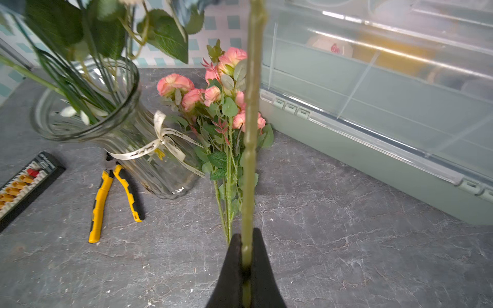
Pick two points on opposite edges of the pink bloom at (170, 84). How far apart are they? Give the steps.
Real size ≈ 6.9 cm
Edge pixels: (157, 88), (190, 80)
Size in the image = √((190 - 157)² + (88 - 80)²) = 34 px
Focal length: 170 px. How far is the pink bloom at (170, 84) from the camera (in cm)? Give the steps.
Depth = focal length × real size / size in the image = 170 × 6.9 / 34 = 34.5 cm
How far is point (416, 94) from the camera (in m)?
0.184
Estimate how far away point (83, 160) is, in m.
0.385
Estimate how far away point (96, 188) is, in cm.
35.2
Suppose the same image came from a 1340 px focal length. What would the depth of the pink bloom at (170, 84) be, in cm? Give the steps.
Depth = focal length × real size / size in the image = 1340 × 6.9 / 34 = 271.9 cm
